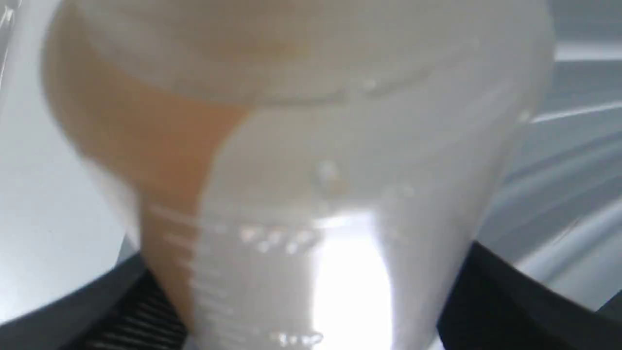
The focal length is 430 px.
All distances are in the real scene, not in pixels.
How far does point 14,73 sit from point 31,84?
0.040 ft

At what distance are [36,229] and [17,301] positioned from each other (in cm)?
8.4

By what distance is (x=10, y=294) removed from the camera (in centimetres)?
37.5

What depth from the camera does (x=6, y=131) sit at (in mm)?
290

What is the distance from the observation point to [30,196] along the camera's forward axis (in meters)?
0.331

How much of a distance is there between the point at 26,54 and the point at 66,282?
235 millimetres

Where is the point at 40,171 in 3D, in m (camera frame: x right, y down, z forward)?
(-0.201, 0.006, 0.324)

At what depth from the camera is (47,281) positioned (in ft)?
1.300

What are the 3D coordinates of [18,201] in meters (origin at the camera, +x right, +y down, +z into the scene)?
(-0.221, 0.028, 0.328)

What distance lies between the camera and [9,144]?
297mm

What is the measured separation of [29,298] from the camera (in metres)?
0.393

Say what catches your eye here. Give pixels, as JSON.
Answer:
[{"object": "squeeze bottle", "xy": [301, 170]}]

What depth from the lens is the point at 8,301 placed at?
378 millimetres

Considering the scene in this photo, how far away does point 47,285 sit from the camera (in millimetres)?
399
